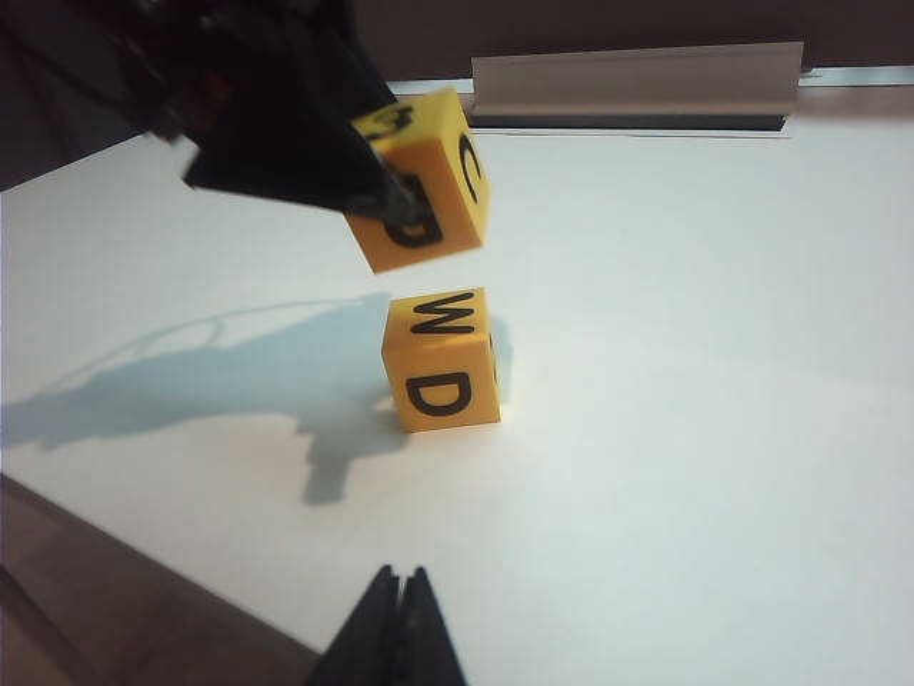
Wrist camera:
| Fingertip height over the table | 13.0 cm |
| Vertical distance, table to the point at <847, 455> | 0.0 cm |
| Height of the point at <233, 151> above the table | 15.3 cm |
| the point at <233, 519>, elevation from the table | 0.0 cm |
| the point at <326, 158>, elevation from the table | 14.6 cm |
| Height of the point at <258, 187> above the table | 13.8 cm |
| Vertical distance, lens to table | 21.2 cm |
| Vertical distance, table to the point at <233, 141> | 15.7 cm |
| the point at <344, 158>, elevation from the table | 14.4 cm |
